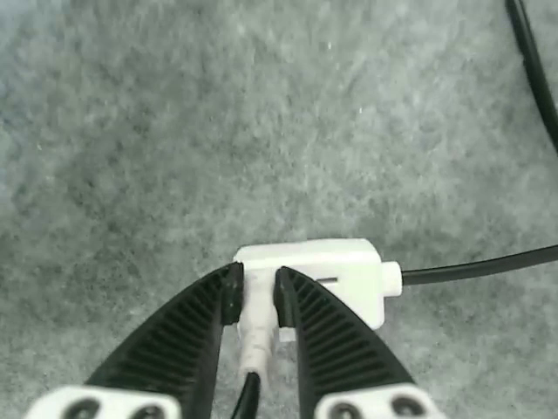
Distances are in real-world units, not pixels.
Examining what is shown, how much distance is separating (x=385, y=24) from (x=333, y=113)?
3.0cm

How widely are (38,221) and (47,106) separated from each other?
3.8 centimetres

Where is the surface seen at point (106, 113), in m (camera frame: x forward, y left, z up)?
(0.123, 0.056, 0.030)

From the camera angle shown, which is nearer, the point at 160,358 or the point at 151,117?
the point at 160,358

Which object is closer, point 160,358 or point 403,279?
point 160,358

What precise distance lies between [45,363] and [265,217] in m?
0.097

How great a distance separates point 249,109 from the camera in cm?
12.3

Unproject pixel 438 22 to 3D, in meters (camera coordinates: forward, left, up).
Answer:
(0.118, -0.045, 0.056)

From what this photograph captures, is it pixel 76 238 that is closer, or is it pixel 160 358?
pixel 160 358

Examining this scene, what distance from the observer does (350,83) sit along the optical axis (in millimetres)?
121

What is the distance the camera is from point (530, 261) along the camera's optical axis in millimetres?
132

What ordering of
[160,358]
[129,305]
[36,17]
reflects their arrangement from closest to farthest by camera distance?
[160,358]
[36,17]
[129,305]

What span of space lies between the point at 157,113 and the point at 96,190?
33mm

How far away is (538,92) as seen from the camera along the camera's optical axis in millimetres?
122

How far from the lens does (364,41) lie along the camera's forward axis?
118mm

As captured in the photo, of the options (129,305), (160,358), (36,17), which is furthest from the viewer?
(129,305)

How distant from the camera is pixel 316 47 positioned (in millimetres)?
119

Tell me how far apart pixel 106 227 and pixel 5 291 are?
0.144 feet

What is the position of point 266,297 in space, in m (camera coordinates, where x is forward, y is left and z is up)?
(0.126, 0.007, -0.028)

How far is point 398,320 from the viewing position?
140 millimetres

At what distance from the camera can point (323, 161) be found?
0.126m

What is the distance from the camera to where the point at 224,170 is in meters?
0.127

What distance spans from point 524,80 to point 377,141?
0.048m
